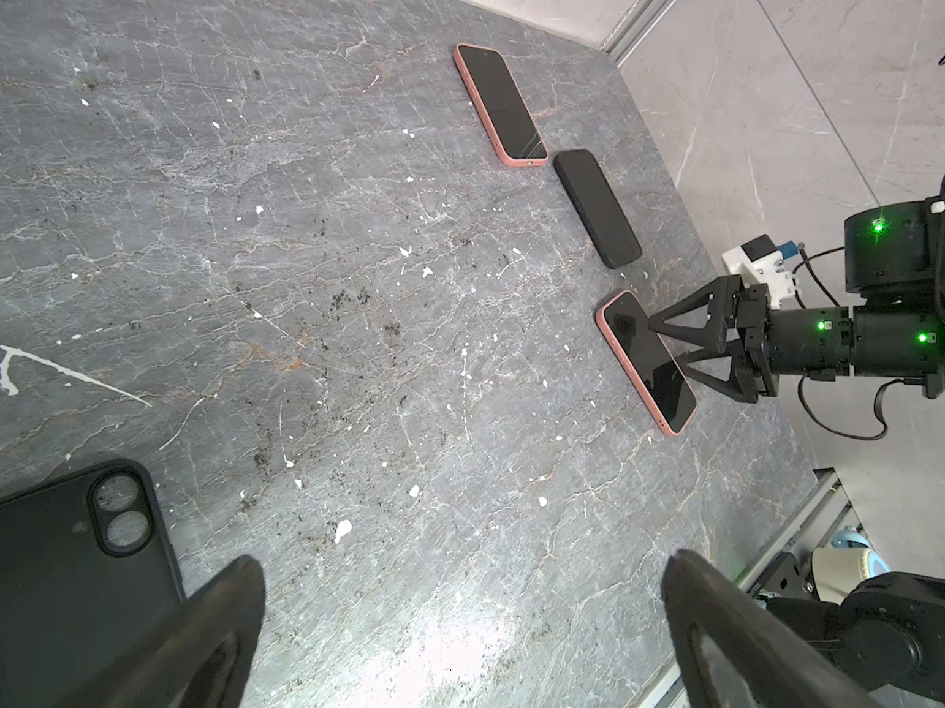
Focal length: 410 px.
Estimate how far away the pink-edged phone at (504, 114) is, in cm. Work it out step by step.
Actual size ≈ 15.8 cm
Opposite edges: (472, 44), (528, 166)
Apparent size = √((528 − 472)² + (166 − 44)²) = 134 px
Depth = focal length × actual size ÷ apparent size = 410 × 15.8 ÷ 134 = 48.3 cm
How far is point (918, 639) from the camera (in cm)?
29.8
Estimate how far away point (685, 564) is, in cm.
8.9
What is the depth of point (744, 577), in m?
0.426
